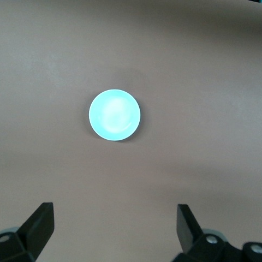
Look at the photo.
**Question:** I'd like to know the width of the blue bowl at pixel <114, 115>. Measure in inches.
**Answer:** 4.9 inches, roughly.

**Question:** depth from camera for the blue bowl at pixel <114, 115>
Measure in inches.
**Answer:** It's roughly 20.8 inches from the lens.

